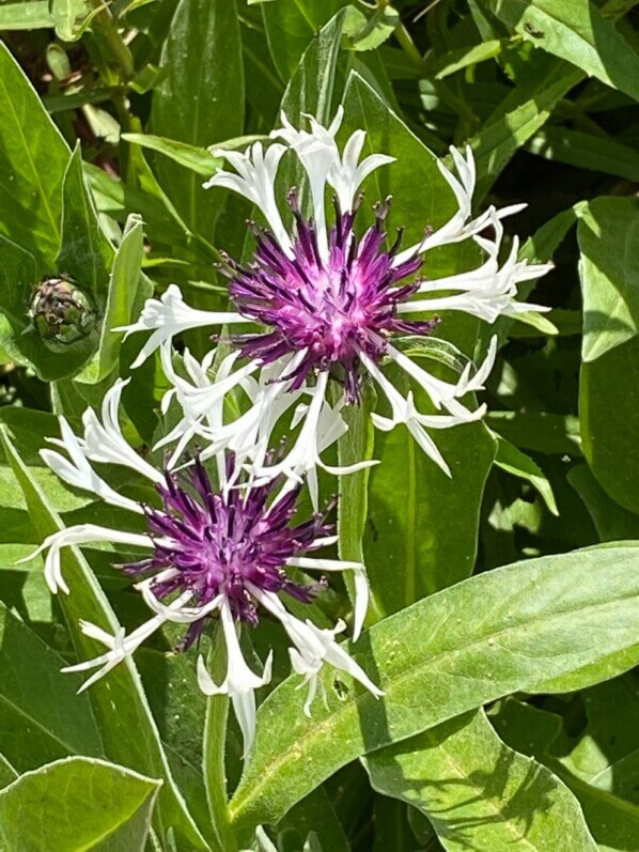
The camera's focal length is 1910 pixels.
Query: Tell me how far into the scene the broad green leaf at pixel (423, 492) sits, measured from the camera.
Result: Approximately 28.7 centimeters.
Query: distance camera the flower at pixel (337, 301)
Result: 24.5 centimeters, roughly.
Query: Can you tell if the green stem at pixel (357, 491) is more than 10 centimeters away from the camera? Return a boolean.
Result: true
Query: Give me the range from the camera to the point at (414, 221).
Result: Roughly 28.4 centimeters from the viewpoint.
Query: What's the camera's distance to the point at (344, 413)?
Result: It's about 24.8 centimeters away.
